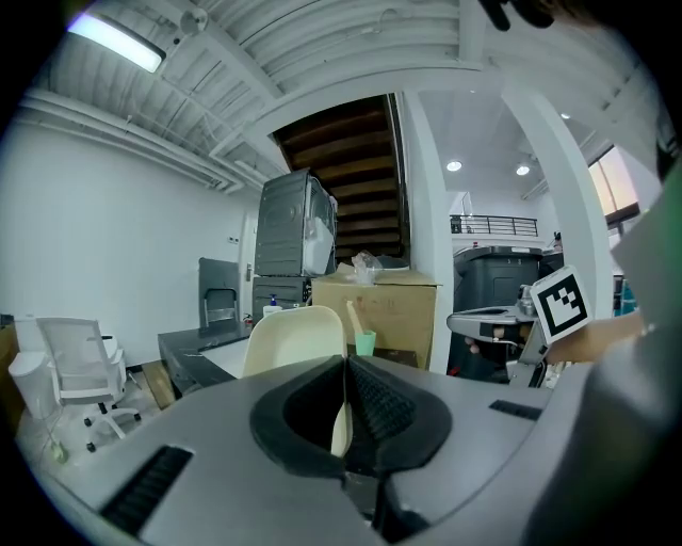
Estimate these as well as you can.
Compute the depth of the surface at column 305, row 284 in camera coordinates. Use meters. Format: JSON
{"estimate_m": 1.07}
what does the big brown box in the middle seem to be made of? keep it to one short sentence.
it seems to be made of cardboard.
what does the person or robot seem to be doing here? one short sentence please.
it looks like a hand-held gripper is being used to handle something pale and long near a cream-colored chair or bin and a green cup.
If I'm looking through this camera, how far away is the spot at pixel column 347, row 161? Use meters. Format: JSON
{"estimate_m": 1.64}
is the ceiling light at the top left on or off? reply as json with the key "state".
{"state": "on"}
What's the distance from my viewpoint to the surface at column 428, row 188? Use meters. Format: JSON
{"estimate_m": 0.76}
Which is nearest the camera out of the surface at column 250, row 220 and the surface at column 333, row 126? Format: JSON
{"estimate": "surface at column 333, row 126"}
